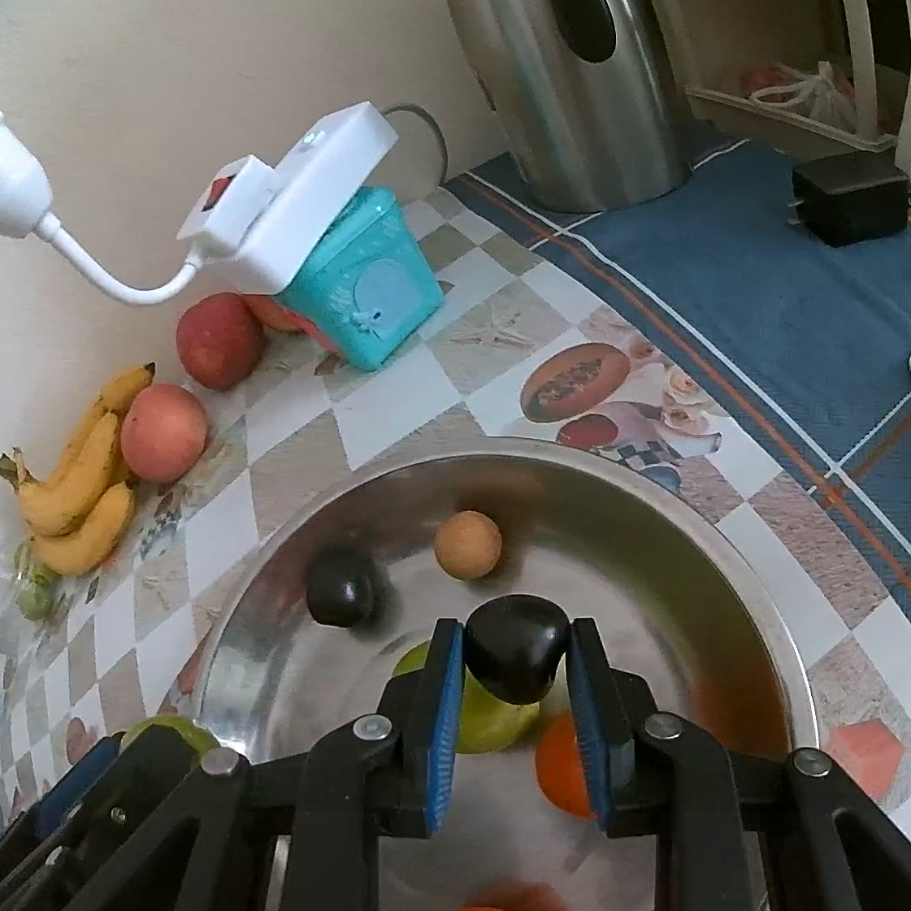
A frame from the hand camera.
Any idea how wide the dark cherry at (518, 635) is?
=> 2.3 cm
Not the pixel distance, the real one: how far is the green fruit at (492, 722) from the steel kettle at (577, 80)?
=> 33.1 cm
